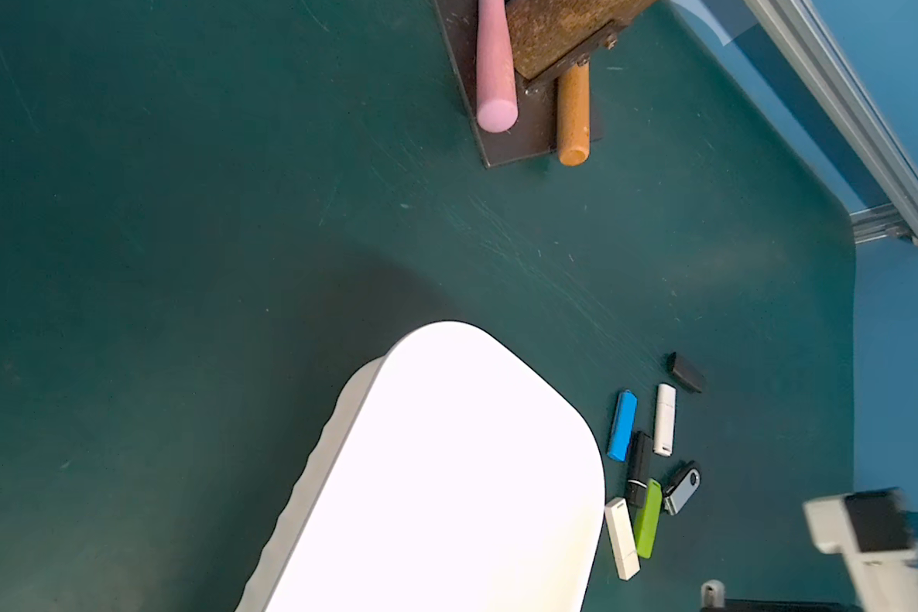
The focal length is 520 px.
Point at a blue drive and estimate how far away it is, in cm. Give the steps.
Location: (625, 397)
Endpoints: (615, 459), (629, 391)
Apparent span = sqrt((629 - 615)**2 + (459 - 391)**2) = 69 px
Physical span ~ 5.1 cm
Distance = focal length * physical span / apparent span = 520 * 5.1 / 69 = 38.4 cm
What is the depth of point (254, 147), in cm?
26.1
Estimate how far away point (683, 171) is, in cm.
49.4
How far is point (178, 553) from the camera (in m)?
0.230
